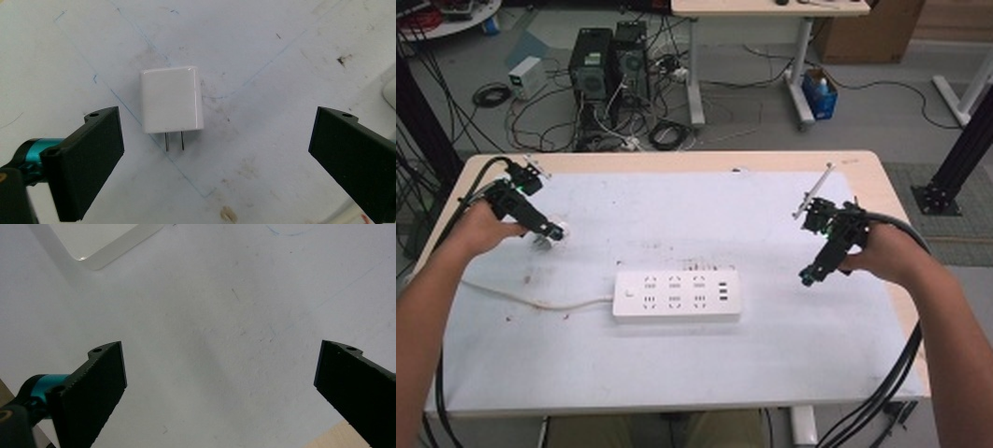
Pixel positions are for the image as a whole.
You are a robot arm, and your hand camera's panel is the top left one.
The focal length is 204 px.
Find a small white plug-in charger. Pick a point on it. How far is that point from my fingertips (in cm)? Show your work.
Where the fingertips would meet: pixel (215, 125), depth ≈ 11.4 cm
Small white plug-in charger: pixel (172, 99), depth ≈ 15.0 cm
Forward = object depth - fingertip depth = 15.0 - 11.4 = 3.6 cm
Right of the fingertips ≈ -2.9 cm
Down from the fingertips ≈ -1.7 cm
Total distance = √(forward² + right² + down²) = √(3.6² + (-2.9)² + (-1.7)²) = 4.9 cm
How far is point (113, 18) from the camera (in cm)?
18.6
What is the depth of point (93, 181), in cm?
7.7
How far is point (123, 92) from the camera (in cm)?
18.0
